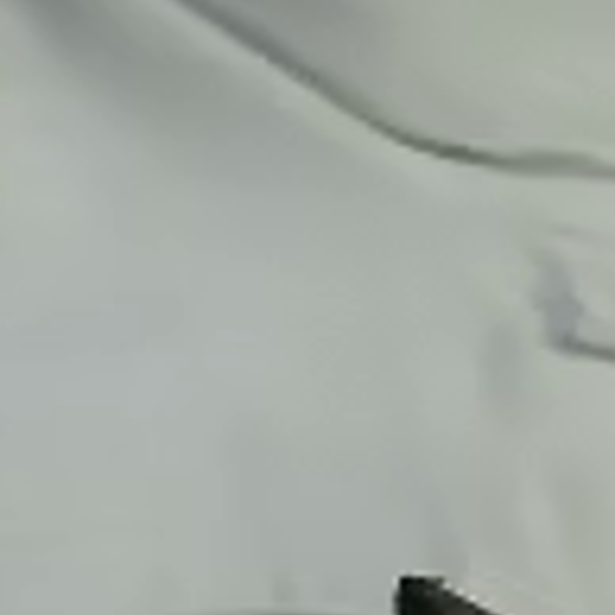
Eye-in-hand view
(1) Depth to the surface at (142, 15), please. Answer in centimetres. Reply in plain English.
Solution: The depth of the surface at (142, 15) is 30.1 cm.
(2) Looking at this photo, would you say the surface at (3, 313) is nearer to the camera than the surface at (446, 472)?
Solution: yes
(3) How far away does the surface at (491, 282) sit from the point where this was shot, in centimetres? Reply in plain English.
Solution: The camera sees the surface at (491, 282) at a depth of 35.4 cm.
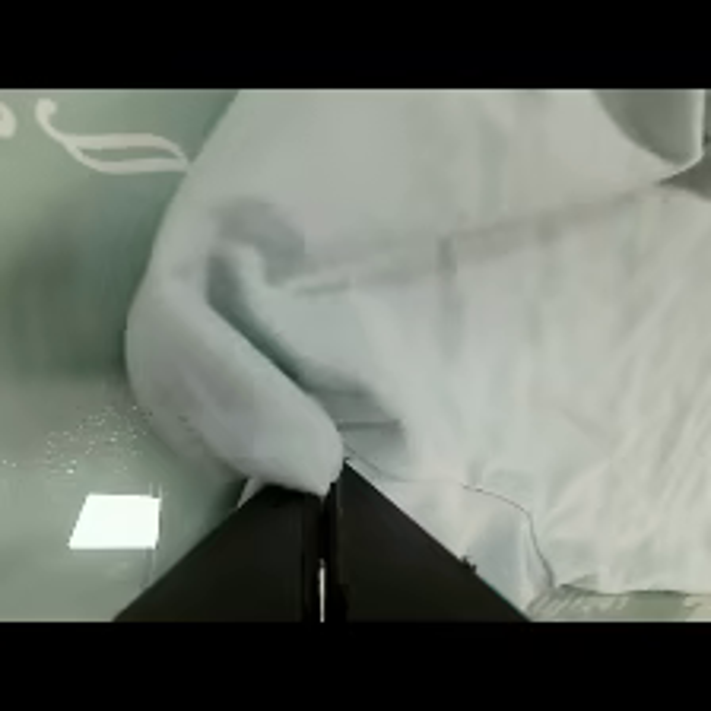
(4) Depth to the surface at (33, 322), please. Answer in centimetres. Reply in plain English.
Solution: The depth of the surface at (33, 322) is 14.4 cm.
(5) How far away does the surface at (131, 141) sit from the point where this was shot, in centimetres? Reply in plain English.
Solution: The camera sees the surface at (131, 141) at a depth of 13.9 cm.
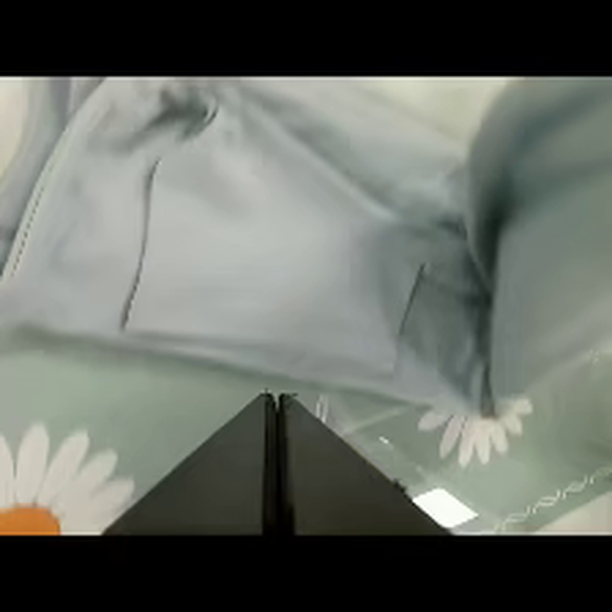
(6) Depth to the surface at (607, 433), please. Answer in centimetres. Reply in plain English.
Solution: The depth of the surface at (607, 433) is 55.2 cm.
(7) How far away does the surface at (143, 427) sit from the point where this was shot, in centimetres? Reply in plain English.
Solution: The camera sees the surface at (143, 427) at a depth of 35.1 cm.
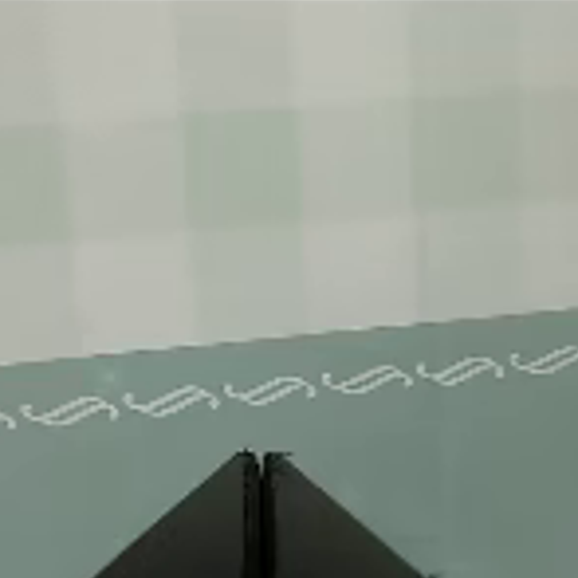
(8) Depth to the surface at (324, 296), please. Answer in centimetres. Reply in plain English.
Solution: The depth of the surface at (324, 296) is 33.3 cm.
(9) How far away does the surface at (92, 289) sit from the point where this was shot, in centimetres? Reply in plain English.
Solution: The camera sees the surface at (92, 289) at a depth of 32.0 cm.
